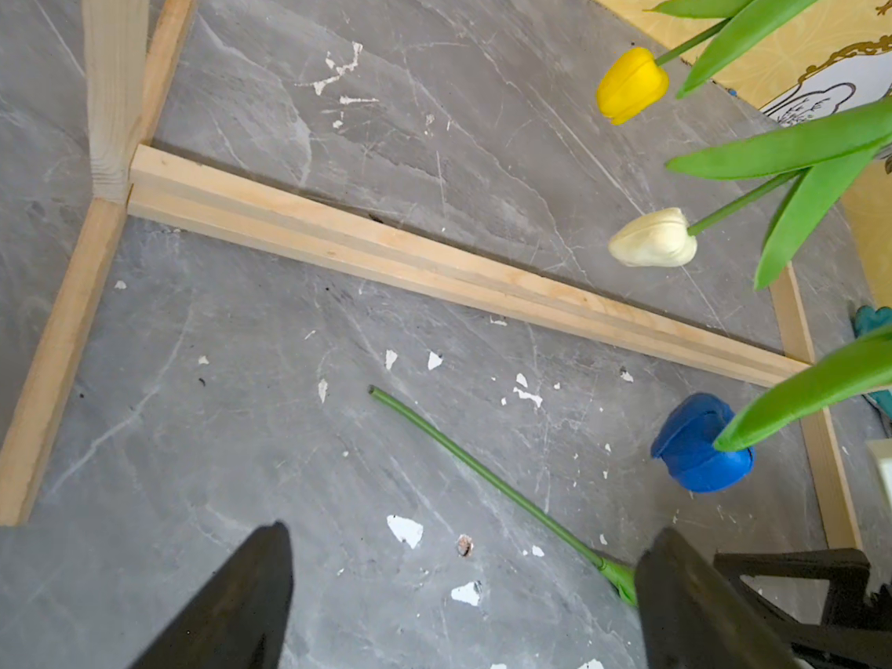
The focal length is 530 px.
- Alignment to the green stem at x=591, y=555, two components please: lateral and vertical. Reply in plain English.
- 8.3 centimetres right and 21.0 centimetres down in the end effector's frame.
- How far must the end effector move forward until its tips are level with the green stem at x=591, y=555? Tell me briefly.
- Around 14.8 centimetres forward.
